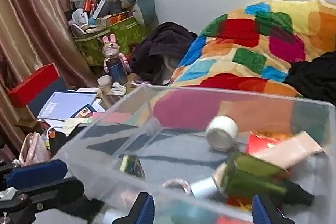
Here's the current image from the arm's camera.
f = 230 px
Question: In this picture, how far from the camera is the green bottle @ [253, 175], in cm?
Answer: 19.0 centimetres

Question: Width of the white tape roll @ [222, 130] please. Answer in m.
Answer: 0.038 metres

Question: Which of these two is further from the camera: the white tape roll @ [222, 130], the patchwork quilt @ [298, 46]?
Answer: the patchwork quilt

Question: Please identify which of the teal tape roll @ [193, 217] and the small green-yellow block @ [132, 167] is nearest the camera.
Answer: the teal tape roll

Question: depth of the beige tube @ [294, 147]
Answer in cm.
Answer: 22.7 centimetres

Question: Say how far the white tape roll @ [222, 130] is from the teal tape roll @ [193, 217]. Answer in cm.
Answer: 13.0 centimetres

